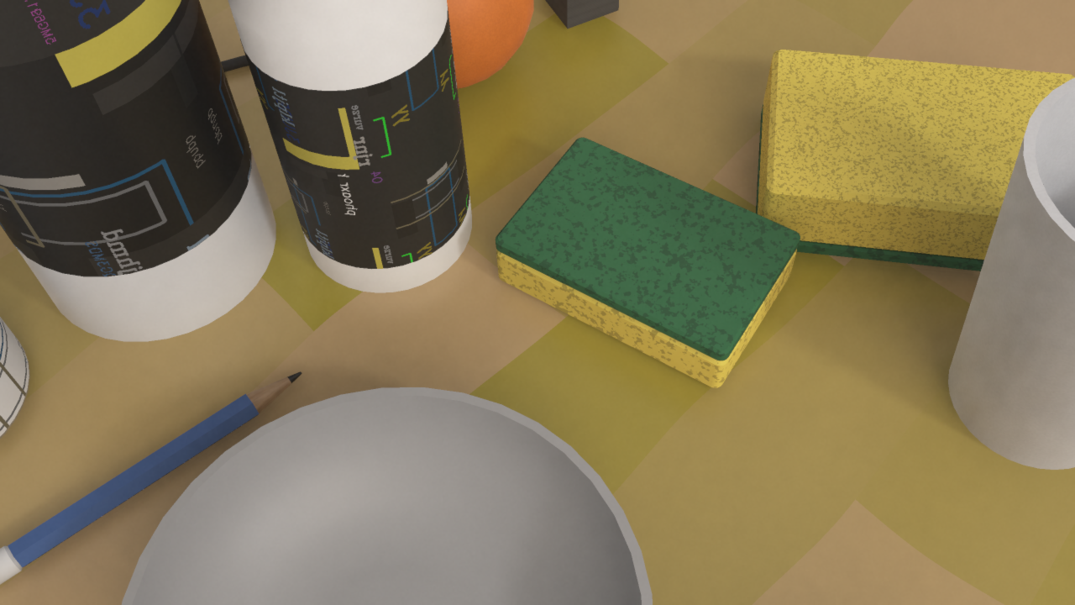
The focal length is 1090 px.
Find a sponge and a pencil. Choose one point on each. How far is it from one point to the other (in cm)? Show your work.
Sponge: at (892, 154), depth ≈ 39.1 cm
Pencil: at (136, 478), depth ≈ 35.3 cm
Difference in the image plane ≈ 28.1 cm
Depth difference = 39.1 - 35.3 = 3.8 cm
Distance = √(difference in the image plane² + depth difference²) = √(28.1² + 3.8²) = 28.4 cm
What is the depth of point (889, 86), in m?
0.410
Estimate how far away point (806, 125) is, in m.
0.400
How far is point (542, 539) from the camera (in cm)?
33.4
